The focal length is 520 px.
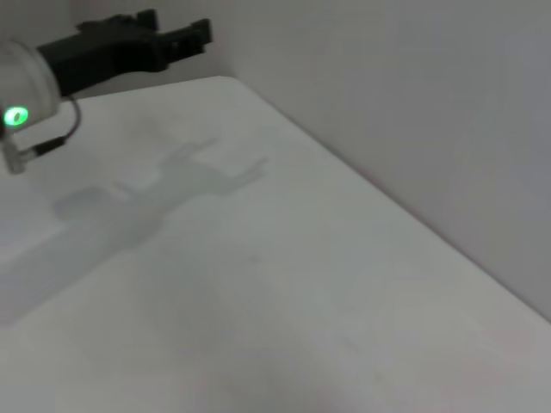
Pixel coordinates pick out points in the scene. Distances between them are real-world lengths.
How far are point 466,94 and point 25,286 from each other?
376 millimetres

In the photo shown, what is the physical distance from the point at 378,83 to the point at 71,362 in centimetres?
35.1

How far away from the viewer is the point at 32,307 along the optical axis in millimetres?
392

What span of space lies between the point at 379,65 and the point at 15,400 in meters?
0.393

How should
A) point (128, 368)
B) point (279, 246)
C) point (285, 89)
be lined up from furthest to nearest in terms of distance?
point (285, 89) > point (279, 246) > point (128, 368)

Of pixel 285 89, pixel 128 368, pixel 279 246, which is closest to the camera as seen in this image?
pixel 128 368

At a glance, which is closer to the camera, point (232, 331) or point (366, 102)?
point (232, 331)

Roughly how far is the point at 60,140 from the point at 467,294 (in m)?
0.364

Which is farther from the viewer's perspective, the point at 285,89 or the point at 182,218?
the point at 285,89

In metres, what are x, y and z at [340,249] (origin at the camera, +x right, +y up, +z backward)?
(0.054, -0.038, -0.472)

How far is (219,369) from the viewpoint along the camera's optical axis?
1.196ft

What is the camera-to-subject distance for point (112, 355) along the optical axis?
366 mm

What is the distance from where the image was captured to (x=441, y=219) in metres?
0.491

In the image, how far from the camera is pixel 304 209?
51.3 centimetres

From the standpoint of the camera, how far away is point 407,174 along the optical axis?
19.96 inches

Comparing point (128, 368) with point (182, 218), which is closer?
point (128, 368)

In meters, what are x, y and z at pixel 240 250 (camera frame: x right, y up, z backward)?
(-0.036, -0.038, -0.459)

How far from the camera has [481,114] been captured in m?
0.411

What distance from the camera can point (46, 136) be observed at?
22.44 inches

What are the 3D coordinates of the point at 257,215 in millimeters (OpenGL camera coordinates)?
(-23, -7, -499)

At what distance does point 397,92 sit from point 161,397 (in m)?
0.324

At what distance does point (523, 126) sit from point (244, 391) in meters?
0.275

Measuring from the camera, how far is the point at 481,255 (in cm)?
46.4
